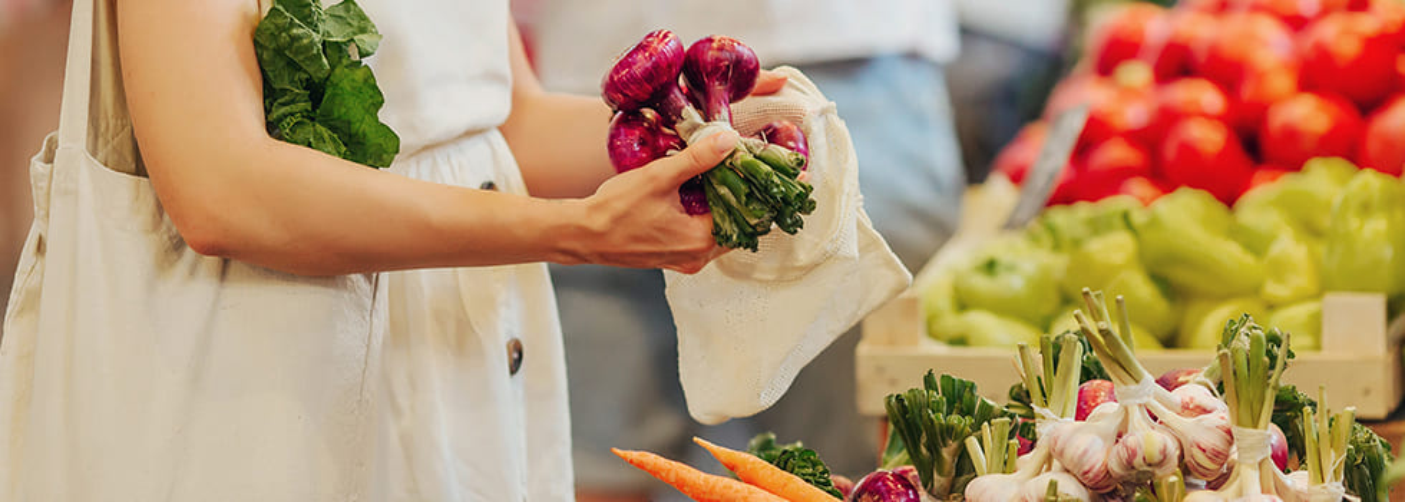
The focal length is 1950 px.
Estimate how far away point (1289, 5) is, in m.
1.790
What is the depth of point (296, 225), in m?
0.978
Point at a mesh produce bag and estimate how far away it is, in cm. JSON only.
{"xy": [782, 277], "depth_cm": 111.0}
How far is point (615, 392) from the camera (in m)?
1.929
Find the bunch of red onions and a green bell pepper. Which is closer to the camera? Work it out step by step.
Bunch of red onions: at (701, 116), depth ≈ 105.4 cm
Green bell pepper: at (1196, 247), depth ≈ 147.0 cm
Compare the depths: 105.4 < 147.0
Closer: bunch of red onions
